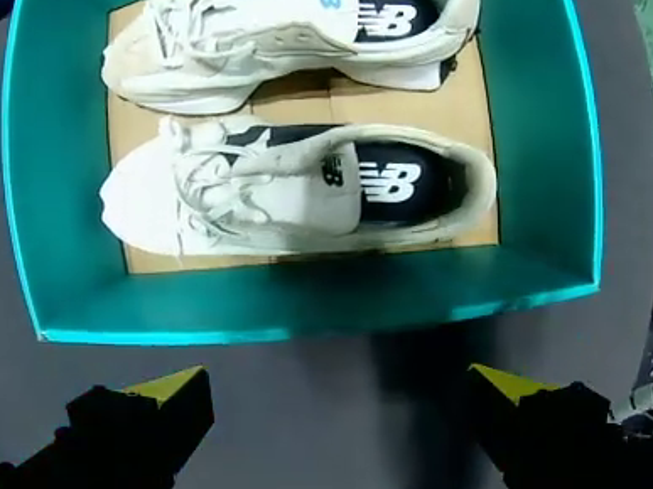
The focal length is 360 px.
Excluding the object nearer the right edge of the view, which one remains, the insole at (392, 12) or the shoe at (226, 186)? Answer in JSON.
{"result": "the shoe"}
If the camera pans right, will the shoe drift toward the middle of the frame? Answer in JSON.
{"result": "no"}
For a vector drawn from the insole to the shoebox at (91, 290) in image coordinates, does its horizontal component point right or left? Answer in JSON.
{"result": "left"}
